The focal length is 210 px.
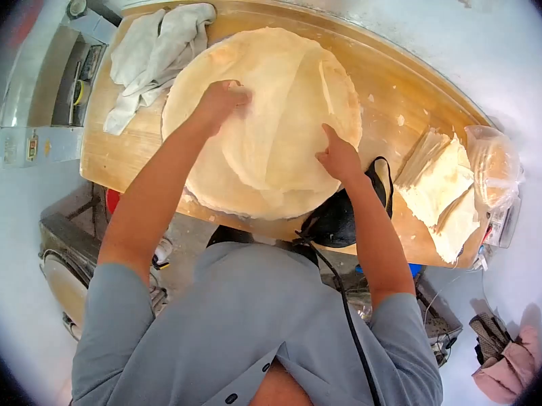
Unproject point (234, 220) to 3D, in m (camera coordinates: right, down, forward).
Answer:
(-0.113, 0.054, 0.636)

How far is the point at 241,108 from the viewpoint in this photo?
0.366 metres

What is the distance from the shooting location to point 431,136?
1.732 ft

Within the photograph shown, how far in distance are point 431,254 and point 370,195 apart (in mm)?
635

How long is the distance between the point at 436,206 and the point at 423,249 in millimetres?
272

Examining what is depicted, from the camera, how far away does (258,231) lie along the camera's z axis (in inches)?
25.67

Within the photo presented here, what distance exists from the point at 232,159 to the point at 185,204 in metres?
0.318

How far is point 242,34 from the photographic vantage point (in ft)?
1.300

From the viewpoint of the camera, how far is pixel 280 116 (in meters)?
0.491

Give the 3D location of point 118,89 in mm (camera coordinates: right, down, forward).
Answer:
(-547, -393, 506)

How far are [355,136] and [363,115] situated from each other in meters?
0.142

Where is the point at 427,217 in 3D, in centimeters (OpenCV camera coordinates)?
(50.5, 5.6, 53.7)

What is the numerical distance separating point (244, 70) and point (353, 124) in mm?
308

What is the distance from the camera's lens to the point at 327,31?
473 mm

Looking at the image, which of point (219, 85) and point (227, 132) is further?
point (227, 132)

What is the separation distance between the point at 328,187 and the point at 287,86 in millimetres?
279

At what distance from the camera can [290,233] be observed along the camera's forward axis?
632 mm

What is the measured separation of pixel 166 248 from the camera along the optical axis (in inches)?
51.28

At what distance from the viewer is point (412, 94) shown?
1.737ft
